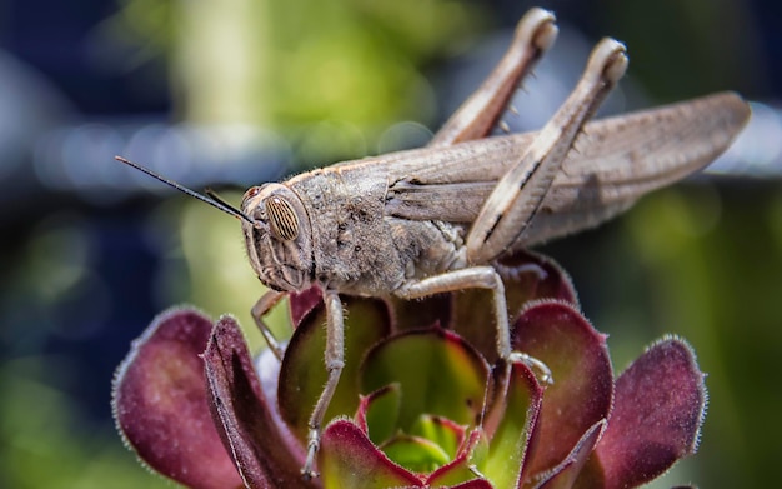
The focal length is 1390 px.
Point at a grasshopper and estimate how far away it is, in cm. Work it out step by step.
Pixel: (467, 199)
Opposite edges: (252, 309), (732, 94)
Apparent size = sqrt((732 - 252)^2 + (309 - 94)^2) = 526 px
Physical size ≈ 6.0 cm
Depth = focal length * physical size / apparent size = 1390 * 6.0 / 526 = 15.9 cm
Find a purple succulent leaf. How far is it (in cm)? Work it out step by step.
Pixel: (311, 362)
Opposite edges: (285, 422), (372, 299)
Apparent size = sqrt((372 - 285)^2 + (422 - 299)^2) = 151 px
Physical size ≈ 1.4 cm
Depth = focal length * physical size / apparent size = 1390 * 1.4 / 151 = 12.9 cm
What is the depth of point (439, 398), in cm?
13.1
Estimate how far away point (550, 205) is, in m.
0.163
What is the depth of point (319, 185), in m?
0.146
